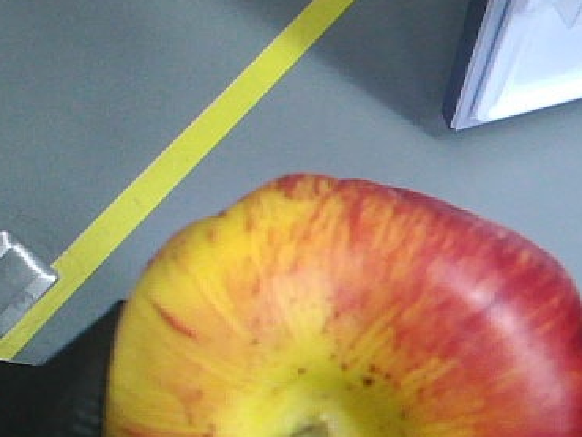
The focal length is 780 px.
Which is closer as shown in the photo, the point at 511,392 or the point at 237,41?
the point at 511,392

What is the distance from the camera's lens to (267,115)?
1.234m

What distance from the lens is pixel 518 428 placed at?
0.303 feet

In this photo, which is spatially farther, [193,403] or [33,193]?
[33,193]

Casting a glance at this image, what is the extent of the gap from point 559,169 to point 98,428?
1.158 metres

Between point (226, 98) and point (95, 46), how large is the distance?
0.241 meters

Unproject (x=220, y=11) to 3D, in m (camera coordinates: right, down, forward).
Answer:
(-0.120, -0.352, 1.311)

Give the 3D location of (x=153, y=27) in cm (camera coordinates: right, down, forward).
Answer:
(-22.9, -32.1, 130.8)

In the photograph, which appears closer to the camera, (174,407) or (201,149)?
(174,407)

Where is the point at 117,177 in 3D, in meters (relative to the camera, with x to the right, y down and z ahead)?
(-0.264, -0.064, 1.215)

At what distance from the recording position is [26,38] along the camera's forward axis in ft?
4.316

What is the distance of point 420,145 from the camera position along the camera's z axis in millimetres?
1198

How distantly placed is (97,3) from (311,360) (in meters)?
1.334

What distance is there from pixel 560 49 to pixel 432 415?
38.40 inches

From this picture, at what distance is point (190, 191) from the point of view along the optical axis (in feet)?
3.930

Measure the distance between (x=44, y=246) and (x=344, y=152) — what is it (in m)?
0.464

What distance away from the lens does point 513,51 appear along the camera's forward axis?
93.5 centimetres

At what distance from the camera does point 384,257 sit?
0.326ft

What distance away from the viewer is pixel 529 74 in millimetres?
1022

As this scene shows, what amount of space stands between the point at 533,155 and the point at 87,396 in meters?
1.159

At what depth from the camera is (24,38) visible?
51.75 inches
